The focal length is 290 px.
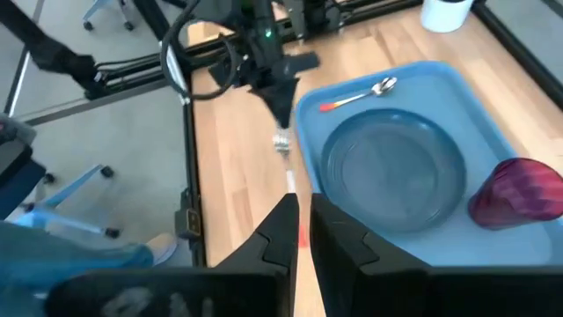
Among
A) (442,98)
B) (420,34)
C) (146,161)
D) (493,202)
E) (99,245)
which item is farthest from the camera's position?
(146,161)

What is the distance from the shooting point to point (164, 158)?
1679 mm

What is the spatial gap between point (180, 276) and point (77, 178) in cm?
198.1

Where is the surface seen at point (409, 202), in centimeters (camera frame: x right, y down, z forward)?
(22.2, 7.4, 49.1)

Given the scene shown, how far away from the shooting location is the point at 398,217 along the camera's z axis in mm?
477

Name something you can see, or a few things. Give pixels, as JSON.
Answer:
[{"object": "fork", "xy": [283, 151]}]

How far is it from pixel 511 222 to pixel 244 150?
1.527 ft

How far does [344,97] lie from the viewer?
62.9 centimetres

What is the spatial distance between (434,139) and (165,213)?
1359mm

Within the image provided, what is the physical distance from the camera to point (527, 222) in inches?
14.68

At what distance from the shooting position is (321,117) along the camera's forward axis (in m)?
0.617

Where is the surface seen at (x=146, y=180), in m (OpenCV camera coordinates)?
(-0.759, 0.126, 1.627)

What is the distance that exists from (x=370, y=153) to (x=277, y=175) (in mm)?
185

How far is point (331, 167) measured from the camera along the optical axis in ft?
1.775

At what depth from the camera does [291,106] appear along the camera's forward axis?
1.430 feet

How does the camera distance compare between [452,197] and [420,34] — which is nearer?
[452,197]

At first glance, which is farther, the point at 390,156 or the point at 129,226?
the point at 129,226

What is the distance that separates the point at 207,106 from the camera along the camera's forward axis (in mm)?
695
